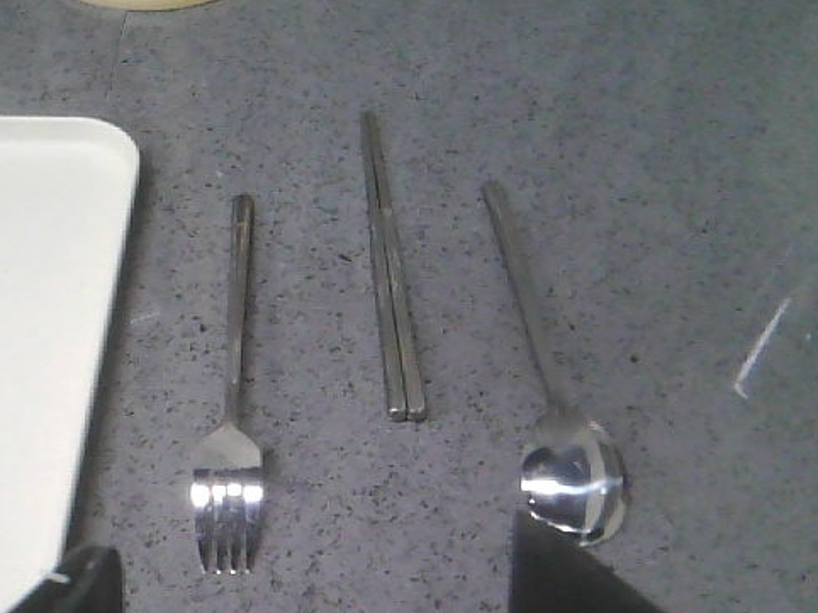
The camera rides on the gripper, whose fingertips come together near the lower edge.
How far must I translate sideways so my jaws align with the spoon?
[1] right by 91mm
[2] left by 91mm
[1] right by 91mm
How far do the fingertips need to slide left or right to match up with the silver fork?
[1] left by 32mm
[2] right by 32mm
[1] left by 32mm
Would the hand remain short of the silver fork following a 100mm forward move along its axis?
[1] Yes
[2] No
[1] Yes
Is the spoon beyond where the jaws end up after a 110mm advance along their pointing direction?
[1] No
[2] Yes
[2] Yes
